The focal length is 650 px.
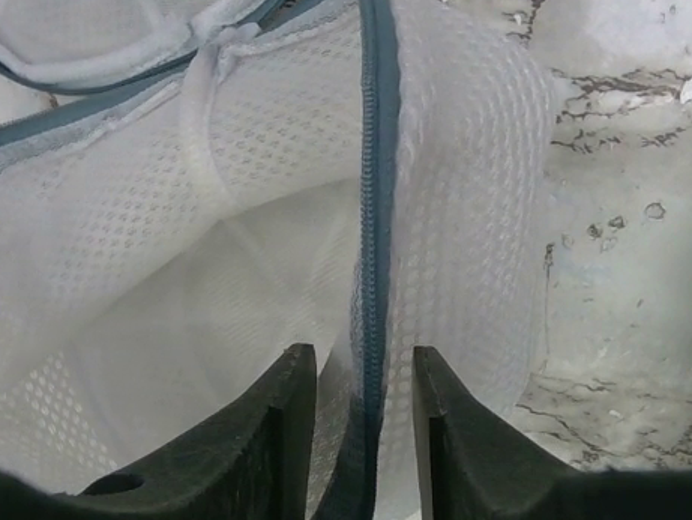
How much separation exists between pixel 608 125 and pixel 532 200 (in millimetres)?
43

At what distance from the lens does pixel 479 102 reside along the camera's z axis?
0.166 metres

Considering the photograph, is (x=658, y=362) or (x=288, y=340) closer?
(x=658, y=362)

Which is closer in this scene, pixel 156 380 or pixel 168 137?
pixel 168 137

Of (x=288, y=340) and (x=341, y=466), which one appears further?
(x=288, y=340)

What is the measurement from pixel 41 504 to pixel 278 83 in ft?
0.527

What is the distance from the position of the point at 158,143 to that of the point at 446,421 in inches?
5.17

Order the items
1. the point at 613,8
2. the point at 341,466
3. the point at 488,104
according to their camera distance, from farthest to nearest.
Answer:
the point at 613,8 > the point at 488,104 > the point at 341,466

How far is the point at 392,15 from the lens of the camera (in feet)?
0.514

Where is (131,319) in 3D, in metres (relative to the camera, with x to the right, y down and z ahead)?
(-0.077, 0.022, 0.241)

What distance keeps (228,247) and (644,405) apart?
0.151 metres

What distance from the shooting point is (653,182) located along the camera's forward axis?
194 millimetres

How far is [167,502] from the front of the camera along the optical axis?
2.43 inches

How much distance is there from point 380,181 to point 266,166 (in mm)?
51

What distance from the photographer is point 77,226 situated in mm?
191

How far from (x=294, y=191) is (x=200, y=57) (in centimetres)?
4.9

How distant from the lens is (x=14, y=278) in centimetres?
19.2

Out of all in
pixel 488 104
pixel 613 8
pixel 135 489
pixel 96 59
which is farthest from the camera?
pixel 96 59

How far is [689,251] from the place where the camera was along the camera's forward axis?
19.5cm

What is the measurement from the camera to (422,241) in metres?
0.160

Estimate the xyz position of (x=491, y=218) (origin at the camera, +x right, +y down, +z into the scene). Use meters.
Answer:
(0.038, -0.011, 0.169)

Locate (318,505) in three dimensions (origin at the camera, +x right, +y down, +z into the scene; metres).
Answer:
(-0.006, 0.053, 0.139)

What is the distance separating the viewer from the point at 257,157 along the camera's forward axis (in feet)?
0.622
